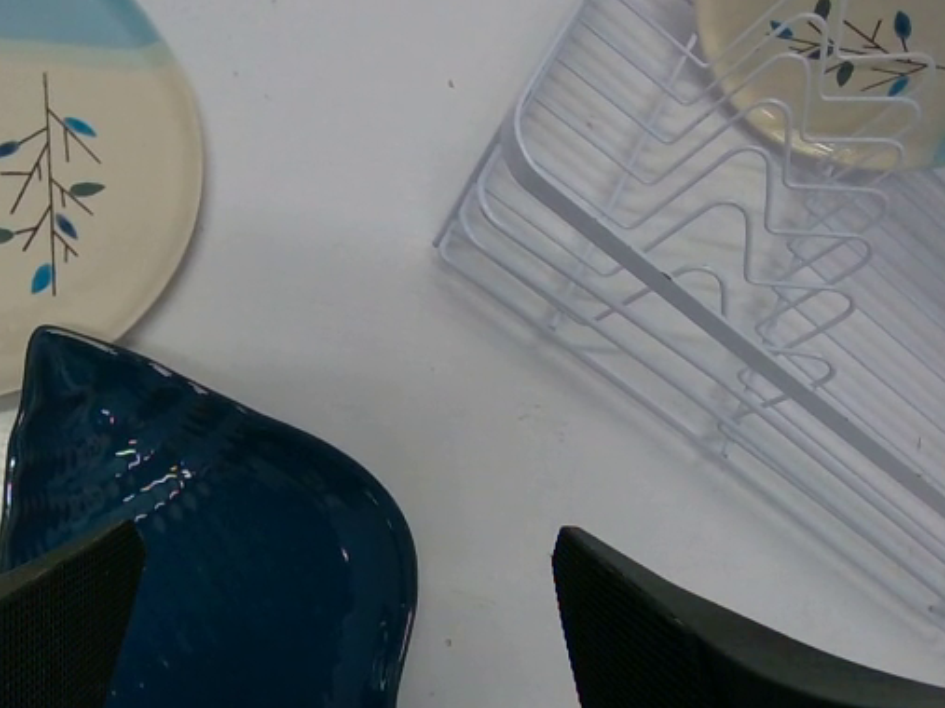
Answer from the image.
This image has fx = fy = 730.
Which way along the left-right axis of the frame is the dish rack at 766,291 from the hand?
right
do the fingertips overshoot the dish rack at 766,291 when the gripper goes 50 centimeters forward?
Yes
